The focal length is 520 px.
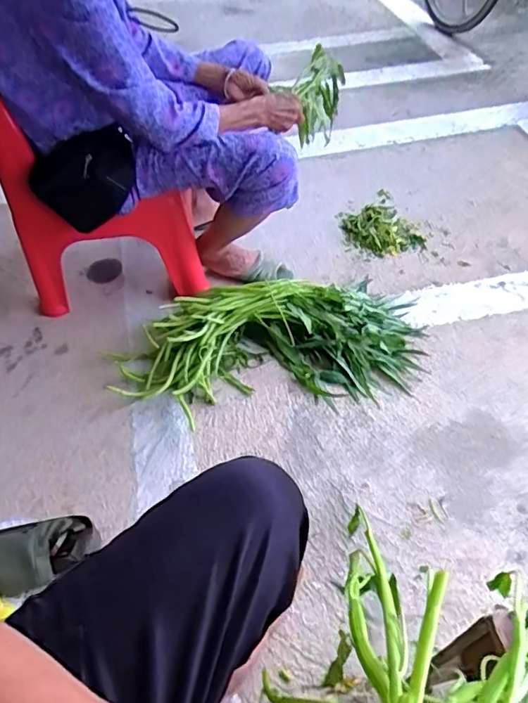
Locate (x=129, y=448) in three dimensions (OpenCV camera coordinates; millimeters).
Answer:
(-265, 192, 1030)

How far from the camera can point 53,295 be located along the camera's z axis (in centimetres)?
123.3

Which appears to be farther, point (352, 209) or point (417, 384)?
point (352, 209)

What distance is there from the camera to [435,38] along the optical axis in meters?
2.39

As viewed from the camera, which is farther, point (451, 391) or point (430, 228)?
point (430, 228)

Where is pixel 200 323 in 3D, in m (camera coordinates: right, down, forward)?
(-0.135, -0.061, 1.124)

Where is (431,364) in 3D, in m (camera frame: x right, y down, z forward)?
(0.368, 0.029, 1.148)

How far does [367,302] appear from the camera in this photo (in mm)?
1233

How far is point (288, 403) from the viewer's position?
109.4 cm

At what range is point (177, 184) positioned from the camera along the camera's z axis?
1057 mm

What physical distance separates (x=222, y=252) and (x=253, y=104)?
0.36 m

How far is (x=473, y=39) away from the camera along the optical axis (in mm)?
2319

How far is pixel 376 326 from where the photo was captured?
1.18 metres

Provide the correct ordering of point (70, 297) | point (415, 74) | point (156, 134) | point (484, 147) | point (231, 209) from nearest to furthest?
point (156, 134), point (231, 209), point (70, 297), point (484, 147), point (415, 74)

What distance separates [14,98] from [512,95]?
1.83 m

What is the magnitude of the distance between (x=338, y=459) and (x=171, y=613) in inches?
24.51

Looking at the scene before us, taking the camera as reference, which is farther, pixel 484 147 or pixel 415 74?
pixel 415 74

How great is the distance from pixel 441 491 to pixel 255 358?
472 millimetres

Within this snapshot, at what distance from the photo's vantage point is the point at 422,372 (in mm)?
1131

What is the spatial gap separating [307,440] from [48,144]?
75.6 centimetres

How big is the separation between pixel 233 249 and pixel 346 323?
1.134ft

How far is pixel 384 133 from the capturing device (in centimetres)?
179.7

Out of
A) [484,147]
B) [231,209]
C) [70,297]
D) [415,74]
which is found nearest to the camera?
[231,209]
